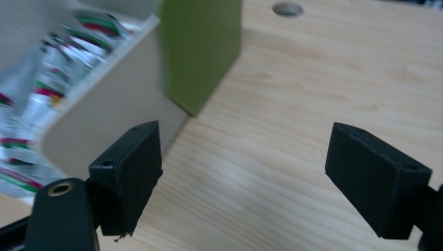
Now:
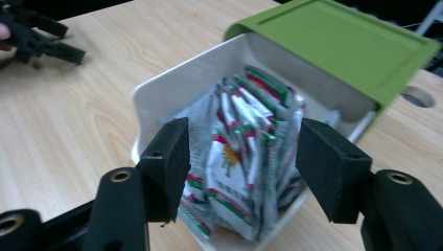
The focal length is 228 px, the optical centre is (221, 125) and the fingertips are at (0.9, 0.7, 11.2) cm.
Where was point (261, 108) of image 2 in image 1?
[97, 49]
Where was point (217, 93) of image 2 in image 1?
[46, 50]
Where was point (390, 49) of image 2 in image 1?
out of view
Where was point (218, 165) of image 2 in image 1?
[43, 118]
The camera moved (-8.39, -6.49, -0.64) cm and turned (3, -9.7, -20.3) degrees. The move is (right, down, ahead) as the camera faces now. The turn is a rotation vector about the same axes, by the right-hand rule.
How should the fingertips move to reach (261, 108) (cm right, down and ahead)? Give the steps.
Same point in image 1: (97, 49)
Lens distortion: small
With the camera's turn undone = (97, 49) rotated by (-3, 9.7, 20.3) degrees = (173, 37)
Disparity in x = 173 − 261 = -88 px
Pixels from centre = 173 − 221 = -48 px
Depth = (focal length × move right − pixels from centre × move ahead) ÷ disparity = (228 × (-8.39) − (-48) × (-0.64)) ÷ (-88) = (-1912.92 − 30.72) ÷ (-88) = -1943.64 ÷ (-88) = 22.1 cm
Right of the camera = (x − centre x) × depth ÷ focal length = (261 − 221) × 22.1 ÷ 228 = 3.9 cm
Down from the camera = (y − centre y) × depth ÷ focal length = (108 − 125) × 22.1 ÷ 228 = -1.6 cm
Offset = (right, down, depth) − fingertips = (3.9, -1.6, 22.1) − (0.9, 0.7, 11.2) = (3.0, -2.3, 10.9) cm
Between the fingers? no
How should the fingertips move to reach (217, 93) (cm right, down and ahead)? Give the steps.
Same point in image 1: (46, 50)
Lens distortion: small
With the camera's turn undone = (46, 50) rotated by (-3, 9.7, 20.3) degrees = (132, 26)
Disparity in x = 132 − 217 = -85 px
Pixels from centre = 132 − 221 = -89 px
Depth = (focal length × move right − pixels from centre × move ahead) ÷ disparity = (228 × (-8.39) − (-89) × (-0.64)) ÷ (-85) = (-1912.92 − 56.96) ÷ (-85) = -1969.88 ÷ (-85) = 23.2 cm
Right of the camera = (x − centre x) × depth ÷ focal length = (217 − 221) × 23.2 ÷ 228 = -0.4 cm
Down from the camera = (y − centre y) × depth ÷ focal length = (93 − 125) × 23.2 ÷ 228 = -3.3 cm
Offset = (right, down, depth) − fingertips = (-0.4, -3.3, 23.2) − (0.9, 0.7, 11.2) = (-1.3, -4.0, 12.0) cm
Between the fingers? no
